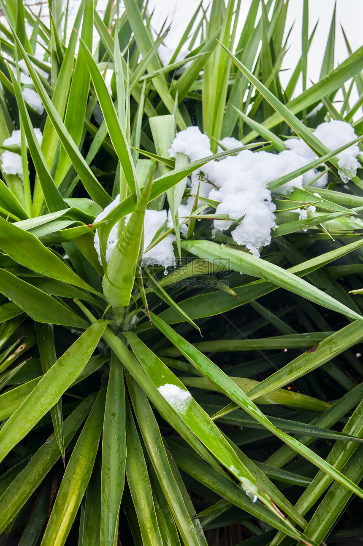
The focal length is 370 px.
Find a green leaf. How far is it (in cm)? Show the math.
Position in the image: (67, 139)
Edges: (13, 31), (103, 206)
Size in the image = √((103 - 13)² + (206 - 31)²) = 197 px
Physical size ≈ 35.0 cm
Depth = focal length × physical size / size in the image = 370 × 35.0 / 197 = 65.7 cm
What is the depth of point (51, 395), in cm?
57.3
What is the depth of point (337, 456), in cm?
70.5
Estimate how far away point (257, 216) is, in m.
0.691
